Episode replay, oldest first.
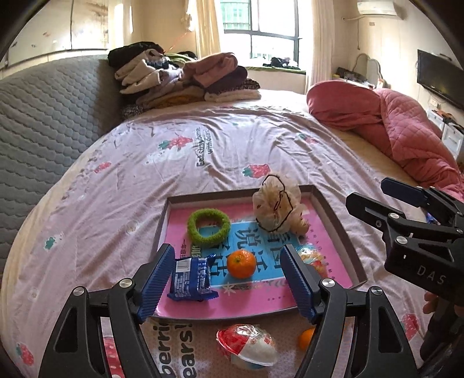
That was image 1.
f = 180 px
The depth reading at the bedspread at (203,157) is 0.483 meters.
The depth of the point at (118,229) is 0.303 meters.
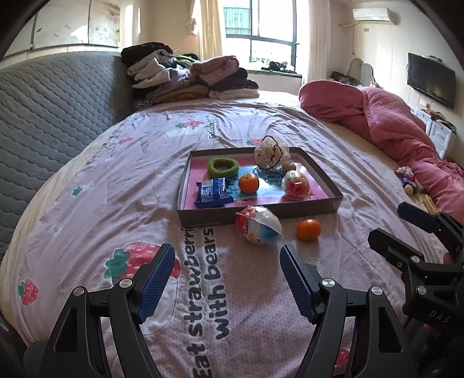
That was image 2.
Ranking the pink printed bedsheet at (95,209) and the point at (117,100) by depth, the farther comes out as the point at (117,100).
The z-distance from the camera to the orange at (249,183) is 0.331 meters.
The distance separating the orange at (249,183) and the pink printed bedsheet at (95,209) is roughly 0.326 meters.
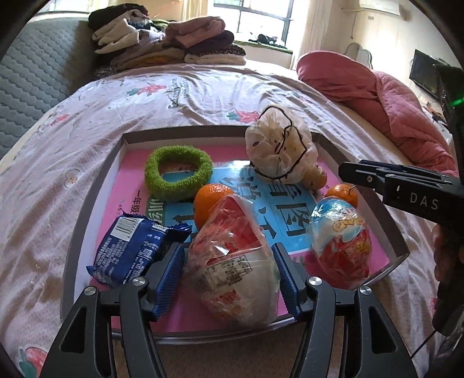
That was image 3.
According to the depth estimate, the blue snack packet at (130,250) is 0.102 meters from the camera.
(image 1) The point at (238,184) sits 0.401 meters from the camera.
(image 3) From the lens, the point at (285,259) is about 0.091 meters away.
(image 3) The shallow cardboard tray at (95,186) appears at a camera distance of 0.139 meters.
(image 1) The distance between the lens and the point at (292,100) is 1.073 meters.
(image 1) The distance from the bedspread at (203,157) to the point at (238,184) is 0.150 meters.
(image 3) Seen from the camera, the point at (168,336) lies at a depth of 0.087 meters.
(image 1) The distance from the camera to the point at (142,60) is 0.817 meters.
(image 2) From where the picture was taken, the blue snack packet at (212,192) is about 0.313 meters away.
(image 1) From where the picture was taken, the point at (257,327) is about 0.152 meters away.
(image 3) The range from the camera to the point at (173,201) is 0.163 meters.
